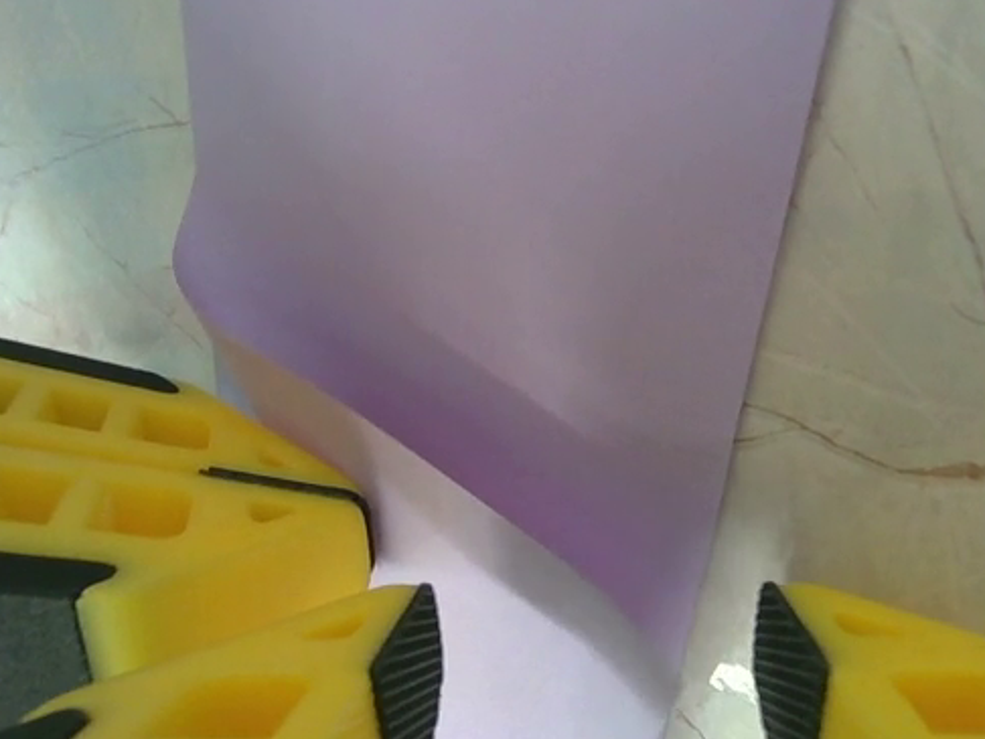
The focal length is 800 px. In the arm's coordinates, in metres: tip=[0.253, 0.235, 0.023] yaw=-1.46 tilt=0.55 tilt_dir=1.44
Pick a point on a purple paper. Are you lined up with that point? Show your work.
Purple paper: at (501, 69)
Going straight down, the gripper lands at: (654, 558)
Gap right in the picture ≈ -0.019 m
Gap up in the picture ≈ 0.062 m
Picture right, in the arm's axes = (cos(yaw), sin(yaw)) = (cos(-1.46), sin(-1.46)) = (0.111, -0.994)
Picture up, in the arm's axes = (-sin(yaw), cos(yaw)) = (0.994, 0.111)
Move = gap right · picture right + gap up · picture up = -0.019 · (0.111, -0.994) + 0.062 · (0.994, 0.111) = (0.060, 0.026) m
Target = tip + move = (0.253, 0.235) + (0.060, 0.026) = (0.313, 0.261) m
Distance to move = √(0.060² + 0.026²) = 0.065 m
Lined up (within 0.02 m)? 0.065 ≥ 0.02, so no
